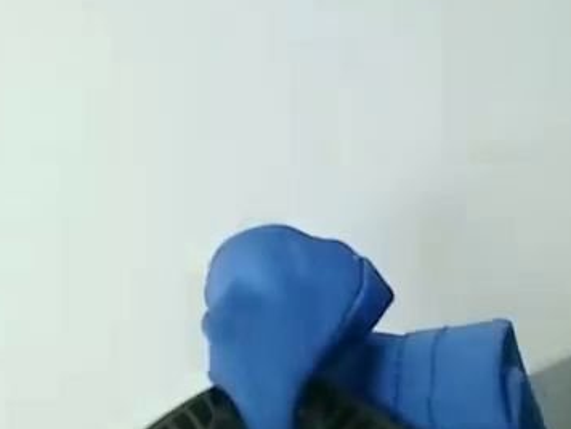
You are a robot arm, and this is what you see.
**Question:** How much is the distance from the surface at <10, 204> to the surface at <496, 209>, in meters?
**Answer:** 0.328 meters

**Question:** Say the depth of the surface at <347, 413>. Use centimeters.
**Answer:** 11.9 centimeters

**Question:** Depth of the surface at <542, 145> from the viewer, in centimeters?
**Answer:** 50.4 centimeters

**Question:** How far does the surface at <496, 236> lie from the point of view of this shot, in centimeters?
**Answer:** 52.3 centimeters

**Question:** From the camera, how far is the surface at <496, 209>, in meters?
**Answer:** 0.515 meters

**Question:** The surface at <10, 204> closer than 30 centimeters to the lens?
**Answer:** Nope

